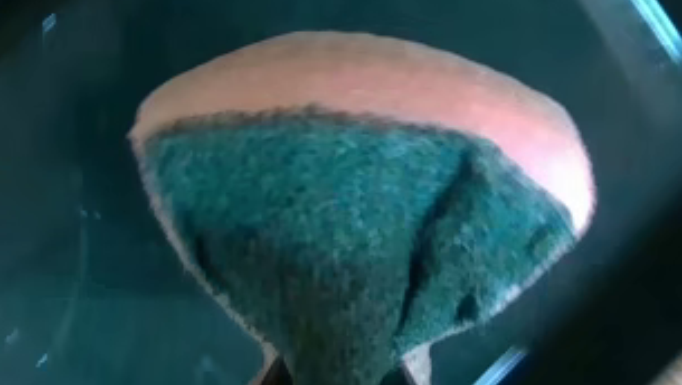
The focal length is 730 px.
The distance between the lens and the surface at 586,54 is 0.212 m.
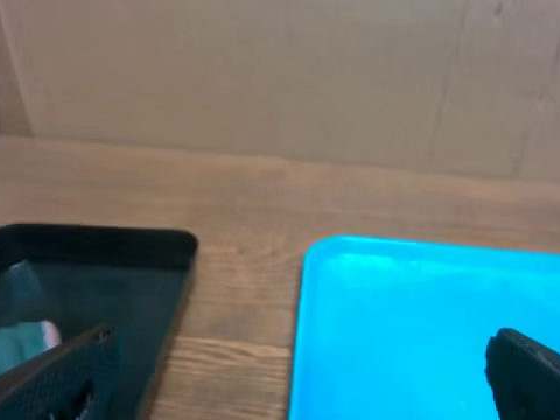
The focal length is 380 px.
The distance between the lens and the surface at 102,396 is 0.090 m.
